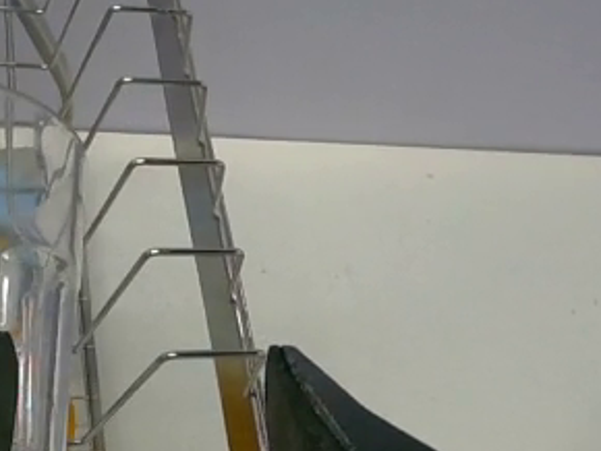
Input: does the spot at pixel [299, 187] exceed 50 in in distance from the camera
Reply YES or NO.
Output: NO.
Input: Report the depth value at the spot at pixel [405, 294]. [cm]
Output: 75.5 cm.
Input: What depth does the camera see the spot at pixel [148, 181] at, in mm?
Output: 713 mm.
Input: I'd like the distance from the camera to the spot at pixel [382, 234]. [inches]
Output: 30.9 in.
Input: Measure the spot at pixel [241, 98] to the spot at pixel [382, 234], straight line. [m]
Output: 0.186 m.
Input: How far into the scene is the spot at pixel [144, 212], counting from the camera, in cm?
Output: 69.2 cm.
